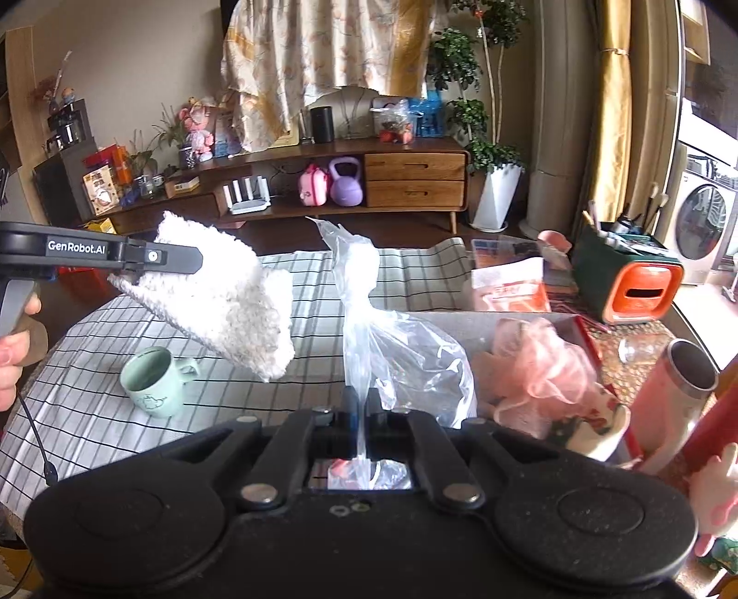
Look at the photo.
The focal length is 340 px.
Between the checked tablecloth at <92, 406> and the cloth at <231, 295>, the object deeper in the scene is the checked tablecloth.
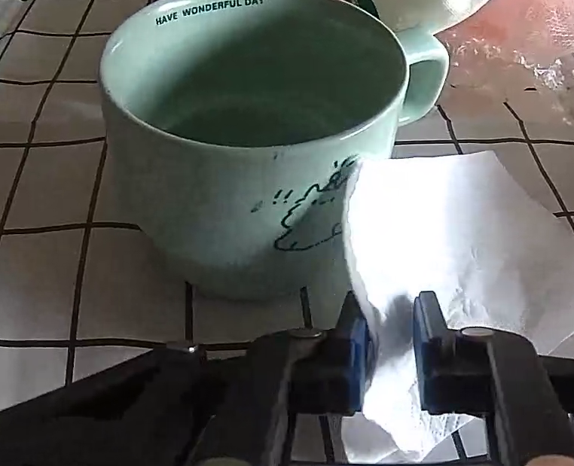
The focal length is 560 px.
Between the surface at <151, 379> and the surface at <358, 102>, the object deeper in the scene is the surface at <358, 102>.
